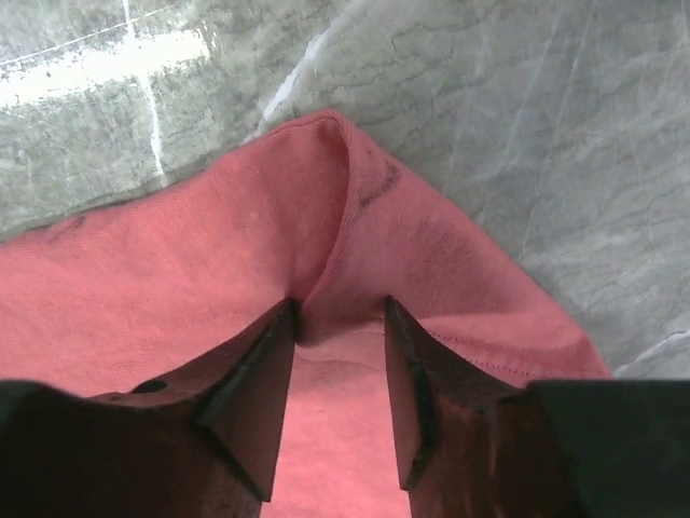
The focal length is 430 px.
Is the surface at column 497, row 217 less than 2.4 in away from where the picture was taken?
nope
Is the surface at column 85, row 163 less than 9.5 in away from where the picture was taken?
yep
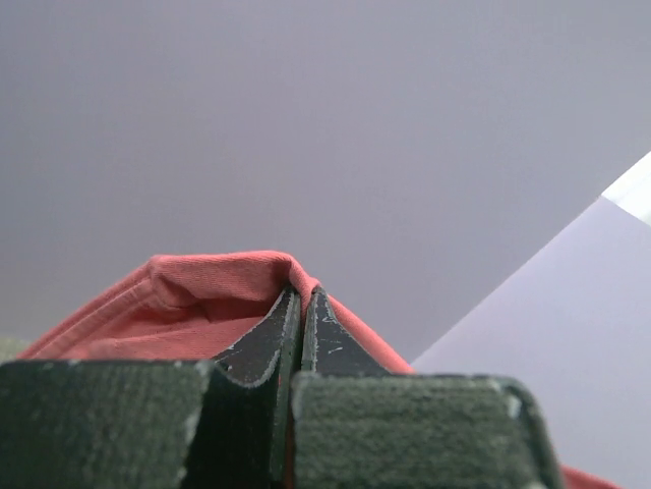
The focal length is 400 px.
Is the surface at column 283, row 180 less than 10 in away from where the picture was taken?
nope
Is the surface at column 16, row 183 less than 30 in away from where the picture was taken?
yep
